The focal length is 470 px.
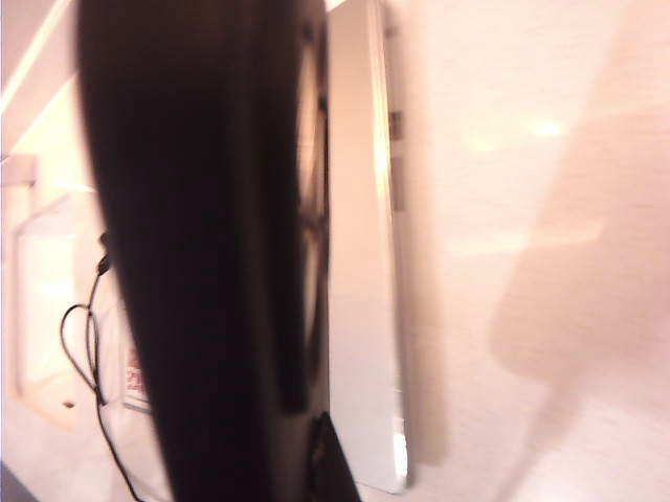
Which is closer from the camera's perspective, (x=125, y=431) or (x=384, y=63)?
(x=384, y=63)

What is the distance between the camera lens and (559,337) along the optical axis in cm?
17.5

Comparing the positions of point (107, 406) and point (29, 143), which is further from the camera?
point (29, 143)

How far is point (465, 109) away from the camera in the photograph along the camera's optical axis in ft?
0.67

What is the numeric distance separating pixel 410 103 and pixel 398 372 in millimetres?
124

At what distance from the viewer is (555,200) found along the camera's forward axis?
17.7cm

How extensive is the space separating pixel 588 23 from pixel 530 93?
1.15 inches

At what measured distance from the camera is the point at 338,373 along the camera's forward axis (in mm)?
228

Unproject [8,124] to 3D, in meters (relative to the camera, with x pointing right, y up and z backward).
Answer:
(-0.539, 0.202, -0.774)

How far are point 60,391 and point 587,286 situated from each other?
0.69 metres

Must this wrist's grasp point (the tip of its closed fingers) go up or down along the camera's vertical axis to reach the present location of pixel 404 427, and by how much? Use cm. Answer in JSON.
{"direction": "down", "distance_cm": 3.9}

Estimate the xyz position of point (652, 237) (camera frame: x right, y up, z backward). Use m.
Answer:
(0.101, 0.004, -0.155)

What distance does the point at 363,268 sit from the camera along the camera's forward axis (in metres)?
0.22

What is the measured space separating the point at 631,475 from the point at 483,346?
65 mm

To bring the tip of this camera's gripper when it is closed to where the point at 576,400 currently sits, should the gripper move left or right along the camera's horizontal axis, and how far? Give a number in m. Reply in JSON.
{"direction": "right", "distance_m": 0.093}

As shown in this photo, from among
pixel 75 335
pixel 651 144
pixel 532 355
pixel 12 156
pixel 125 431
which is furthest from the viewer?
pixel 12 156

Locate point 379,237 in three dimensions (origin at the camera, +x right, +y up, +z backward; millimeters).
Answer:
(17, 5, -210)

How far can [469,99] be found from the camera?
0.667ft

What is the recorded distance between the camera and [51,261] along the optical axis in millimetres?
689

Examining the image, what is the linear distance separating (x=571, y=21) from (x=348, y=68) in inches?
3.78

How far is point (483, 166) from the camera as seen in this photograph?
19.8 centimetres

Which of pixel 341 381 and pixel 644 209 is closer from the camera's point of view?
pixel 644 209

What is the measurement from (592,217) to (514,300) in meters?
0.04

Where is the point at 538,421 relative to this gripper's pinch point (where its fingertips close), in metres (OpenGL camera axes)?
(0.084, -0.028, -0.085)

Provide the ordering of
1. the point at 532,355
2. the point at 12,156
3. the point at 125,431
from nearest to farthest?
the point at 532,355 → the point at 125,431 → the point at 12,156

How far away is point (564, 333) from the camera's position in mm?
174

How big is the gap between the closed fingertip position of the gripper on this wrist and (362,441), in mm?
132
